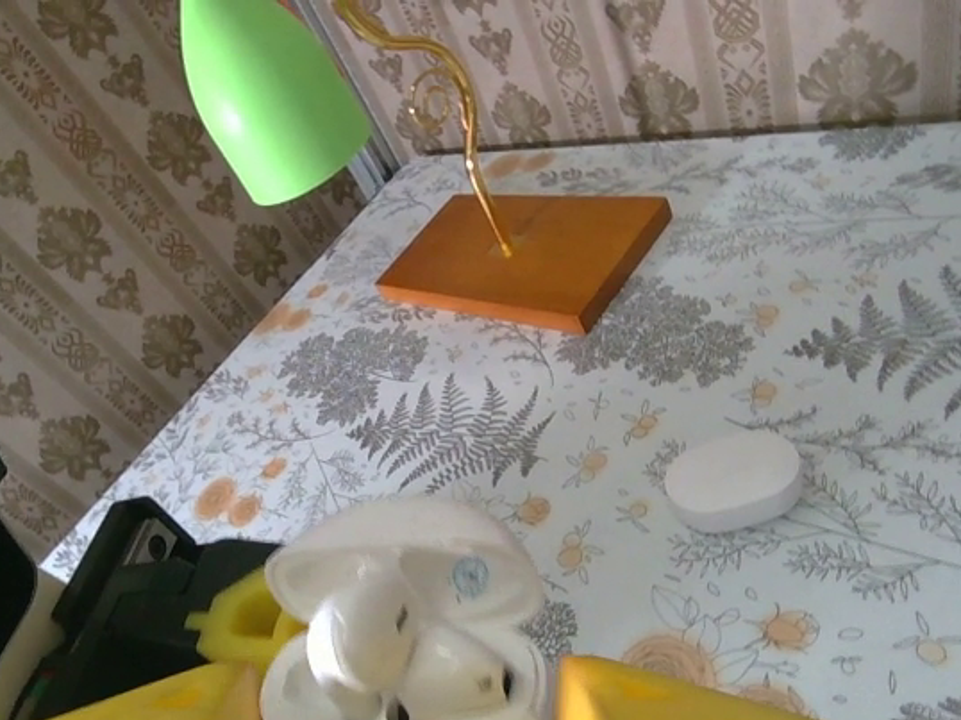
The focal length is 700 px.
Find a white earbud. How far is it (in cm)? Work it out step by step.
Location: (456, 678)
Edge pixels: (406, 670), (494, 709)
Size in the image = √((494 − 406)² + (709 − 670)²) = 96 px
Real size ≈ 1.4 cm
Distance from the camera = focal length × real size / size in the image = 700 × 1.4 / 96 = 10.2 cm
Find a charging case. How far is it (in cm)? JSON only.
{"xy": [472, 576], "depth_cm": 10.7}
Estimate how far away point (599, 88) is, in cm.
58.3
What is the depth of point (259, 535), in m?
0.492
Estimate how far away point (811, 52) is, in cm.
45.9
